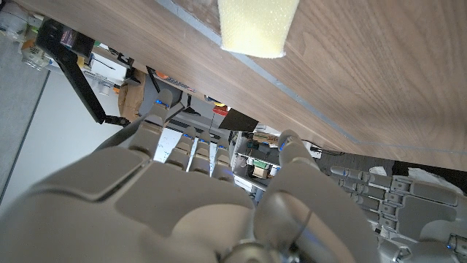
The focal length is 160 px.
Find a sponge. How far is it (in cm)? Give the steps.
Pixel: (255, 19)
Endpoints: (221, 29), (288, 29)
Size in pixels = 288 - 221 = 67 px
Real size ≈ 7.0 cm
Depth = focal length * real size / size in pixels = 160 * 7.0 / 67 = 16.7 cm
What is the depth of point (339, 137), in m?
0.522
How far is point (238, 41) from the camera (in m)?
0.180
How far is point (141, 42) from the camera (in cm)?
30.0
